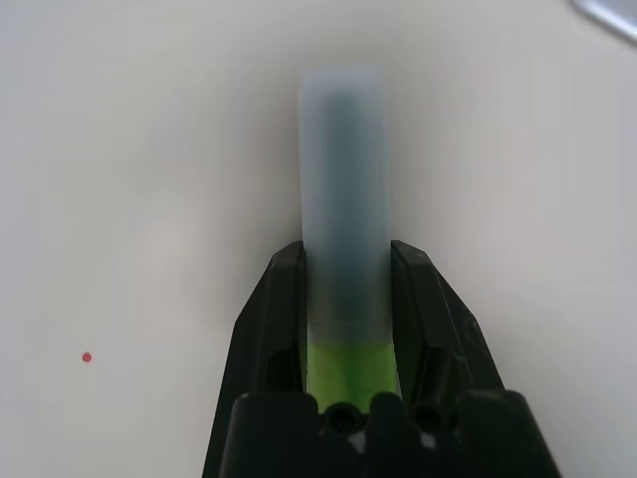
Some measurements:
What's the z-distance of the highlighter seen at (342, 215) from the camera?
Maybe 11.1 cm.
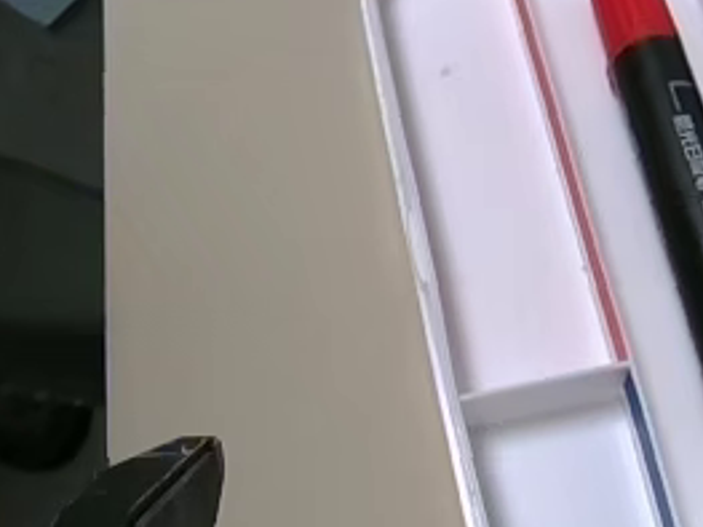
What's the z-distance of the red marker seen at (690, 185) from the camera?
Maybe 22.8 cm.
